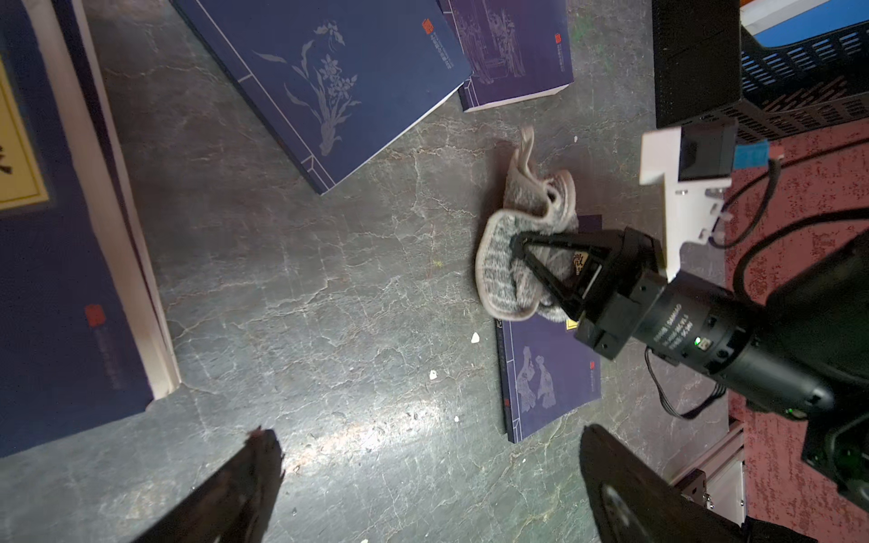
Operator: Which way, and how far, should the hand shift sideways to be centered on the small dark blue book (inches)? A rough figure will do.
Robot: Right 5 inches
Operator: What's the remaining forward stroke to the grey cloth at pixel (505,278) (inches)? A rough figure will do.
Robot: 7 inches
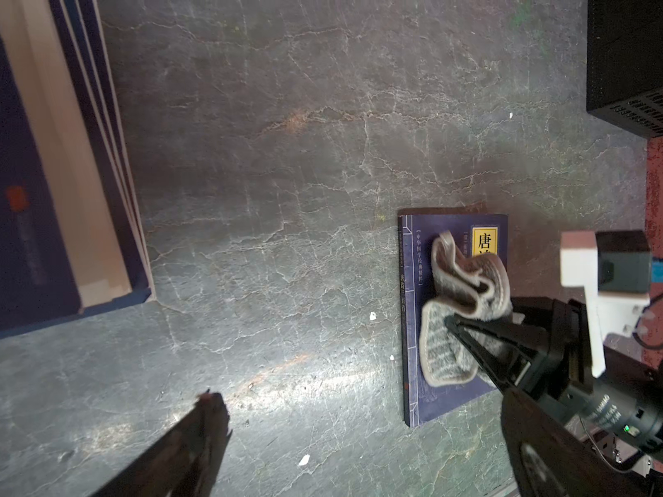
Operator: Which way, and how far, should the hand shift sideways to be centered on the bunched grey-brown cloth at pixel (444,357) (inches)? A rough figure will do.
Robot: Right 3 inches
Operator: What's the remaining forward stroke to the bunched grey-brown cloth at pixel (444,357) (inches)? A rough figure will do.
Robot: 5 inches
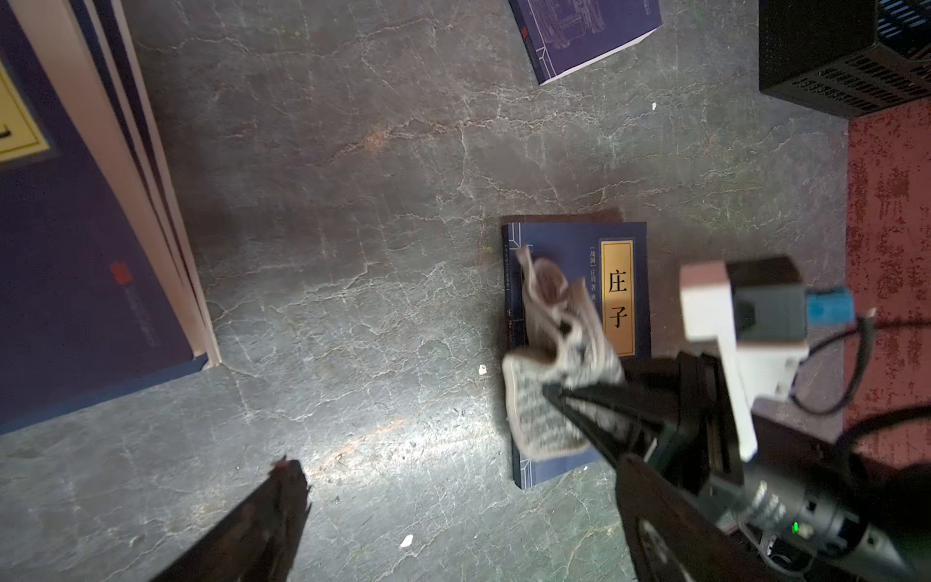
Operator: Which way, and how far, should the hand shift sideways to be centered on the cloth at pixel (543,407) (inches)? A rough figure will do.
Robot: Right 2 inches
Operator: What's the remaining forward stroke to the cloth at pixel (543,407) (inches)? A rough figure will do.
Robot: 4 inches
